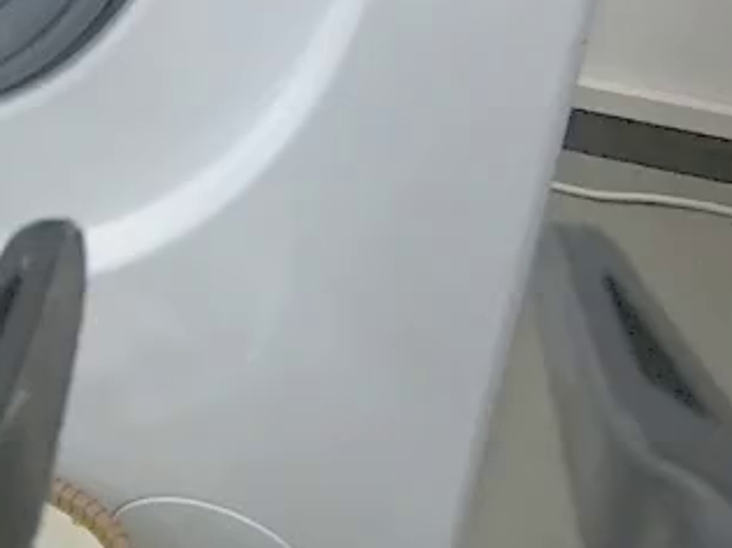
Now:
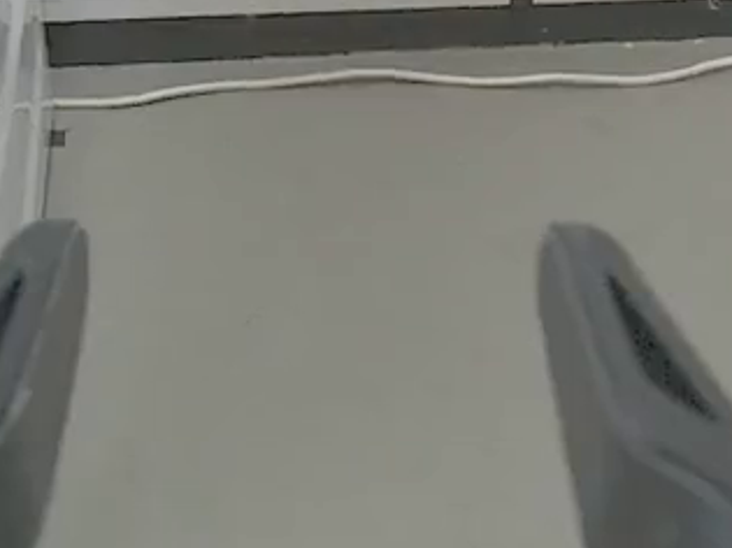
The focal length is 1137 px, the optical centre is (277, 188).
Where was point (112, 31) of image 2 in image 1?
[605, 125]
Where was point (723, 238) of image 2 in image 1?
out of view
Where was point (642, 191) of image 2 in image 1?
out of view
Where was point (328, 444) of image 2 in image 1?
out of view
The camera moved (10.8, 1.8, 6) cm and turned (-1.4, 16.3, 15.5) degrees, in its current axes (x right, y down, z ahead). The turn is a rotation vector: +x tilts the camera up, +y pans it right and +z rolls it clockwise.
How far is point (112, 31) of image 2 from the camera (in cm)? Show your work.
Match in image 1: (605, 125)
Lens distortion: small
Corrected for the turn = (605, 125) rotated by (1.4, -16.3, -15.5) degrees = (246, 60)
Disparity in x = 246 − 112 = 134 px
Pixels from centre = 246 − 277 = -31 px
Depth = (focal length × move right − pixels from centre × move ahead) ÷ disparity = (1137 × 10.8 − (-31) × 6) ÷ 134 = (12279.6 − (-186)) ÷ 134 = 12465.6 ÷ 134 = 93.0 cm
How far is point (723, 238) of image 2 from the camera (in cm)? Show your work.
Match in image 1: out of view, so can't triangulate
Estimated depth ≈ 79.6 cm
